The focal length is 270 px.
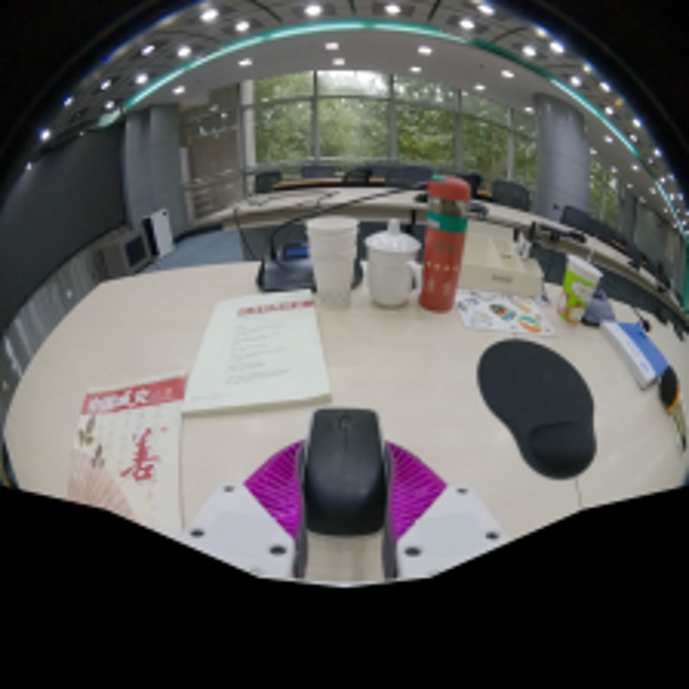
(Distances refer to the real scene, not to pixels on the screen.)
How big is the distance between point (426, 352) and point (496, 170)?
19.488ft

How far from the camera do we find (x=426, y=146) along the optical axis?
391.5 cm

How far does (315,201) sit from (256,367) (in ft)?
4.753

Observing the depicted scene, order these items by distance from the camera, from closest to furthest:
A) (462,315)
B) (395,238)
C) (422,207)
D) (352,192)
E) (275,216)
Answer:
(395,238) < (462,315) < (422,207) < (275,216) < (352,192)

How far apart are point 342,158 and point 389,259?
16.431ft

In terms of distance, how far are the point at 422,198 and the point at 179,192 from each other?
184.81 inches

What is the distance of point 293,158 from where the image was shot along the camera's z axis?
406.5 cm

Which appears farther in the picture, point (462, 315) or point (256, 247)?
point (256, 247)

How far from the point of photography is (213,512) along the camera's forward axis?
76mm

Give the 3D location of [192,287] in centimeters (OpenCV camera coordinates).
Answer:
(-36.4, -13.4, 55.9)

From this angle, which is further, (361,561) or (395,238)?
(395,238)

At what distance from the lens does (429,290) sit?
0.426 meters

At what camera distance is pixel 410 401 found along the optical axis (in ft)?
0.966

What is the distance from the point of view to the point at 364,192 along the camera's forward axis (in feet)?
5.979

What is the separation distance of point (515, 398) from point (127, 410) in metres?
0.510

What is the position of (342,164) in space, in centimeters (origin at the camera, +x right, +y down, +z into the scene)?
(-3.7, -333.3, 421.2)

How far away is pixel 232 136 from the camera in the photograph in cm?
347.4

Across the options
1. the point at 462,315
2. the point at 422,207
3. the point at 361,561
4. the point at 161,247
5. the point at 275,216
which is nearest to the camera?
the point at 361,561

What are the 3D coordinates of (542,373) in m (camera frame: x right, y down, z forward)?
(0.286, 0.044, 0.309)

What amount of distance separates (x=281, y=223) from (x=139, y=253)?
10.317 ft

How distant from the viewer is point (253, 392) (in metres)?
0.294

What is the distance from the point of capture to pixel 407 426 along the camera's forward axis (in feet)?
0.881

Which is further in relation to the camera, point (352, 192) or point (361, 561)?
point (352, 192)
